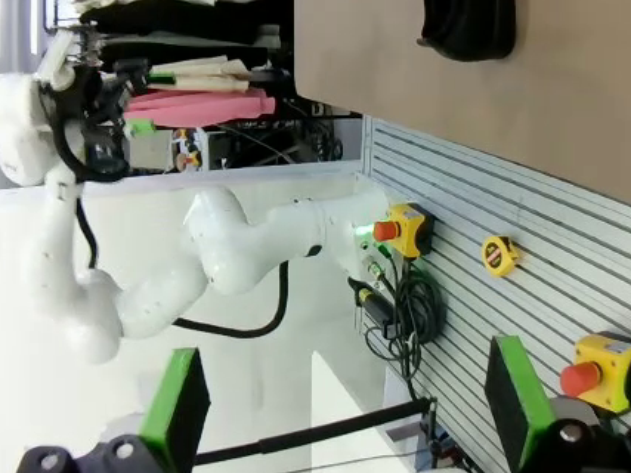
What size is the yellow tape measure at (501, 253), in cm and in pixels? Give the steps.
Actual span ≈ 6.1 cm
Edge pixels: (501, 237), (501, 277)
Span in pixels = 277 - 237 = 40 px
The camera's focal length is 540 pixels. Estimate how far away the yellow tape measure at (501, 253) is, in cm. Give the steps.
Distance = focal length × actual span / span in pixels = 540 × 6.1 / 40 = 82.3 cm
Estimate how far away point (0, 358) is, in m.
1.145
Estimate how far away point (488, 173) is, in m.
0.818
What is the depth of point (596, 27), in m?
0.436
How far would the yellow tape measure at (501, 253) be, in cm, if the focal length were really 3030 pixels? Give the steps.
Distance = focal length × actual span / span in pixels = 3030 × 6.1 / 40 = 462.1 cm
